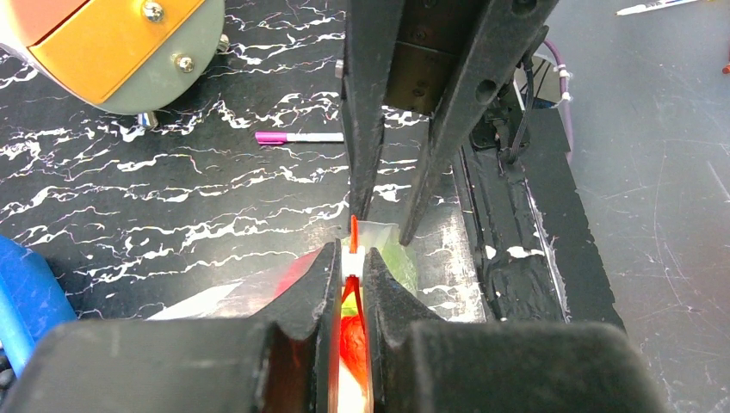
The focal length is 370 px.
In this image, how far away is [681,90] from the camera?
1.530 feet

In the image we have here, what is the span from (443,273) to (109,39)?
42.4 cm

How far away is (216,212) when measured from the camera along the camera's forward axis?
44.9 centimetres

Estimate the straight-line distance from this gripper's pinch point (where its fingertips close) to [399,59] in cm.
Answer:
9.5

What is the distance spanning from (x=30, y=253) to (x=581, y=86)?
694mm

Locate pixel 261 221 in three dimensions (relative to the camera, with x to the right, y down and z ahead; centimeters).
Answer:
(-11.5, 1.4, 44.0)

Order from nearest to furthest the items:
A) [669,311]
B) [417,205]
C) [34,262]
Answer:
[417,205] < [669,311] < [34,262]

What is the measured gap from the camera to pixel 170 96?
478 millimetres

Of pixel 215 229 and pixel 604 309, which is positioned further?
pixel 215 229

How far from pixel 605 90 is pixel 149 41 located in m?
0.557

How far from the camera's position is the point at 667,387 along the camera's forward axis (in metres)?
0.347

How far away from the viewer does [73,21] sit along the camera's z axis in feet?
1.128

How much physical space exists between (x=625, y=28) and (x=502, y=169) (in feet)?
0.949

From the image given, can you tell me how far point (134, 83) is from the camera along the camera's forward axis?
0.424m

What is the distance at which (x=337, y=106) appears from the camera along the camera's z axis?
19.51 inches

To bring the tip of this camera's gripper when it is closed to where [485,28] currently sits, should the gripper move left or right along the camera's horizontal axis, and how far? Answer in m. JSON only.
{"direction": "right", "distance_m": 0.048}

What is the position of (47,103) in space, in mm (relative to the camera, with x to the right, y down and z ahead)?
(-451, -155, 533)

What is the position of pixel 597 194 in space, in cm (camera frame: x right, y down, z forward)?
(27.4, -1.7, 42.2)

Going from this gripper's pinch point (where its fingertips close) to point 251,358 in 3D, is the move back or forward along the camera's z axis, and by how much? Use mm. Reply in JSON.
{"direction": "back", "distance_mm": 111}

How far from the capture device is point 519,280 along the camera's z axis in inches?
15.56

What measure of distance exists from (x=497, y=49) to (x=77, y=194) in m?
0.534

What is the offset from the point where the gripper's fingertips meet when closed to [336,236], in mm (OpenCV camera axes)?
(-23, 11, 278)

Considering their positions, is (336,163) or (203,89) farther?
(203,89)

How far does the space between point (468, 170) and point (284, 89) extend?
0.884ft

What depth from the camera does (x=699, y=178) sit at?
0.422 m

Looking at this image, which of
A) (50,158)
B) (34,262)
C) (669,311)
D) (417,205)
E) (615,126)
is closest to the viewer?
(417,205)

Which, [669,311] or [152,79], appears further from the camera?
[152,79]
